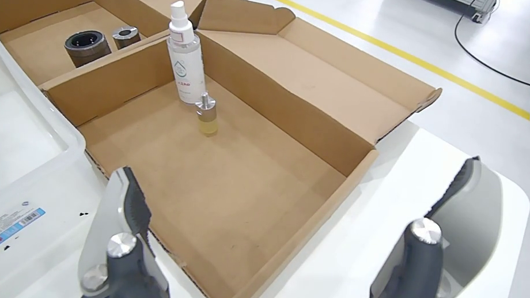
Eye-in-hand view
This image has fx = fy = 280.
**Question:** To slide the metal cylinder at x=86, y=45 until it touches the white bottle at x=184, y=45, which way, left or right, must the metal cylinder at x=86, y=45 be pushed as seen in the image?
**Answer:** right

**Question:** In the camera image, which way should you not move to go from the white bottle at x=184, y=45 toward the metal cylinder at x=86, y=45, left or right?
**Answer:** right

